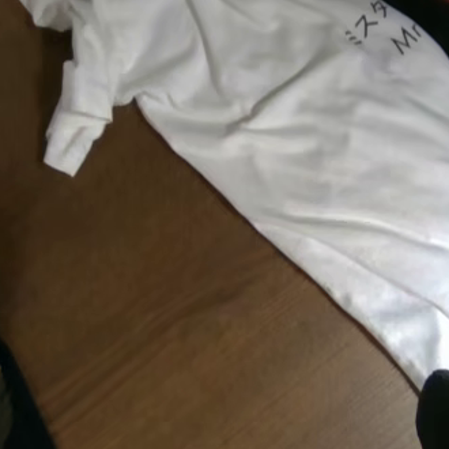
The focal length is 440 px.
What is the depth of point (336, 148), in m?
0.30
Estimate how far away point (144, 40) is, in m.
0.33
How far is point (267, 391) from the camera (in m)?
0.30
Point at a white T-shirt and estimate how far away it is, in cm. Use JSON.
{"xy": [353, 165], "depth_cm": 30.1}
